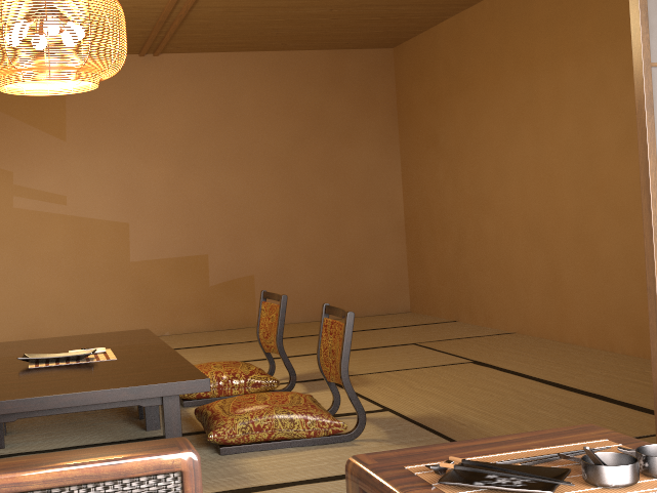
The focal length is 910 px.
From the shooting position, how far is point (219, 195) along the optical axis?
8139mm

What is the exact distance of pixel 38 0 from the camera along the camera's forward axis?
401cm

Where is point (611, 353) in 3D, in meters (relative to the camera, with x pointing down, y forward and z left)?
(0.65, 5.73, -1.72)

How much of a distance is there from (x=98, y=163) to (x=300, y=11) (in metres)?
2.30

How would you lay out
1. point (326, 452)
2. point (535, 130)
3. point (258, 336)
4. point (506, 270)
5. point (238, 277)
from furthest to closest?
point (238, 277)
point (506, 270)
point (535, 130)
point (258, 336)
point (326, 452)

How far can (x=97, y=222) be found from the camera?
780 cm

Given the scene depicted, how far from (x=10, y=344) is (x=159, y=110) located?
349cm

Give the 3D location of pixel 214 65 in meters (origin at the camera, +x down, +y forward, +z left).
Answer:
(-1.63, 8.11, 1.02)

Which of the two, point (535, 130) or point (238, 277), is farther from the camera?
point (238, 277)

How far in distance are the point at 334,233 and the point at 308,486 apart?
5337 mm

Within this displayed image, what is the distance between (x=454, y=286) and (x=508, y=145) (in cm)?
151

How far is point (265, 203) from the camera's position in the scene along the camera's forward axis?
8.27 m

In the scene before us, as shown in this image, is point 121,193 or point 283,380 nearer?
point 283,380

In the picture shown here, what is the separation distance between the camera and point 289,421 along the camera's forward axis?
3767 mm

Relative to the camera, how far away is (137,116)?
7898 mm

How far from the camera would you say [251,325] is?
8.24 metres

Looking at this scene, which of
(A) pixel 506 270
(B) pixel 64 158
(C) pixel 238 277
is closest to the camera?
(A) pixel 506 270

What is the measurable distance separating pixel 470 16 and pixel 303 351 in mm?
2901

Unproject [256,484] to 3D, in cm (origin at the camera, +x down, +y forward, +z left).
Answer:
(86, 329, 26)

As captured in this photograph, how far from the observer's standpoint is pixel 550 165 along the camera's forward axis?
6.26 meters

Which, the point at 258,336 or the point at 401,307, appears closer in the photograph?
the point at 258,336

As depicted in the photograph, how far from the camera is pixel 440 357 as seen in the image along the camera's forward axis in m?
5.94

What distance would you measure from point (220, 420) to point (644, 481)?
2.50 metres
